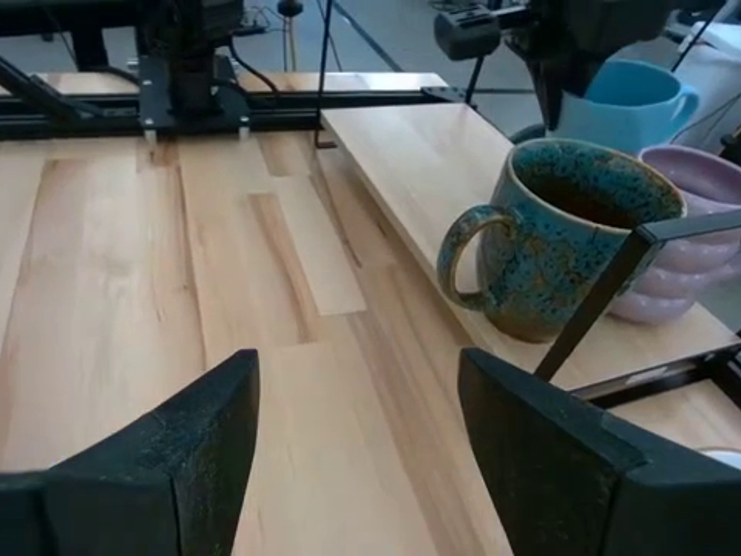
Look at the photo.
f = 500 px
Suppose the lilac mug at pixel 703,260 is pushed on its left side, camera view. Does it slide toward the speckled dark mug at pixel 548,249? no
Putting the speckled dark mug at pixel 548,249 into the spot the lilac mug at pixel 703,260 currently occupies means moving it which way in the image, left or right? right
